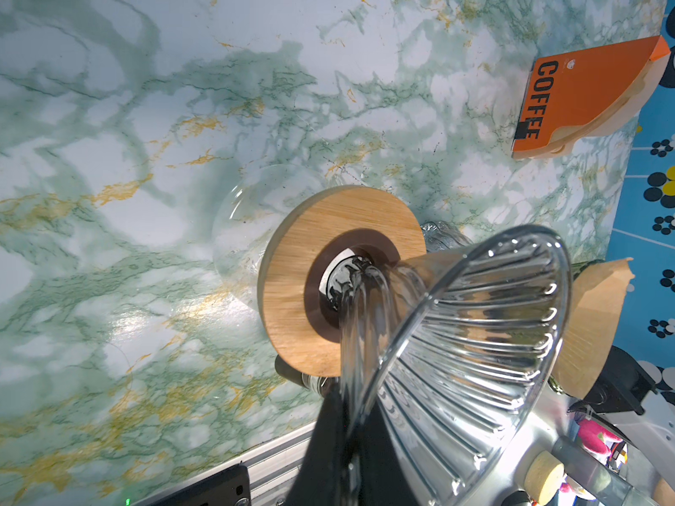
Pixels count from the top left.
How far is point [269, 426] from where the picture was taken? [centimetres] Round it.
30 centimetres
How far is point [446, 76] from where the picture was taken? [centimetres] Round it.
29 centimetres
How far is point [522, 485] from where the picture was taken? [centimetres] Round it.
68 centimetres
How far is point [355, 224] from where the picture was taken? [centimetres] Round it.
14 centimetres
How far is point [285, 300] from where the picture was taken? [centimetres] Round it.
14 centimetres
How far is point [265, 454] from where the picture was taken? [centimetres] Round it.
31 centimetres
